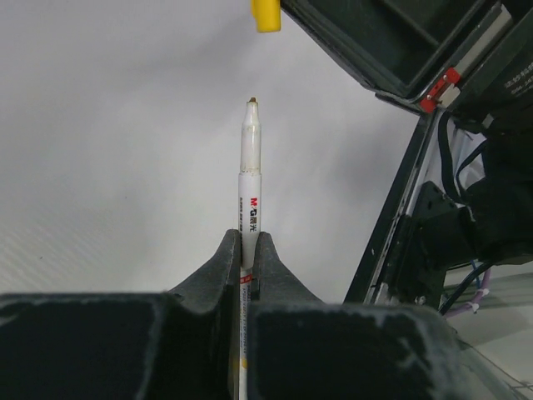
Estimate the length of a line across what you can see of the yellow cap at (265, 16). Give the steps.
Real size ~ 1.2 cm
Edge pixels: (253, 16), (280, 16)
Size in pixels = 280 - 253 = 27 px
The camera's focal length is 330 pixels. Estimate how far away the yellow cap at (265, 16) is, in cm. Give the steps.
Distance = focal length * real size / size in pixels = 330 * 1.2 / 27 = 14.7 cm
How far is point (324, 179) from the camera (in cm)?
39.1
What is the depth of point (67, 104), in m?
0.28
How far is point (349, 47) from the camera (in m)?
0.14
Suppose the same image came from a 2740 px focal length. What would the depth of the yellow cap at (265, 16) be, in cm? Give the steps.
Distance = focal length * real size / size in pixels = 2740 * 1.2 / 27 = 121.8 cm
